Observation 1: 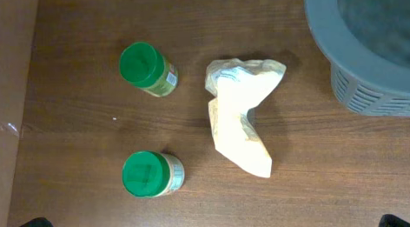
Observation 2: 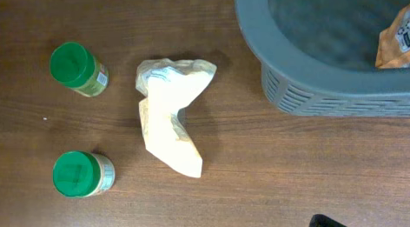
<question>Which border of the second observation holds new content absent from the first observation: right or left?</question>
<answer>right</answer>
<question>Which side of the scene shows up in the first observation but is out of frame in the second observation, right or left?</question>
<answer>left</answer>
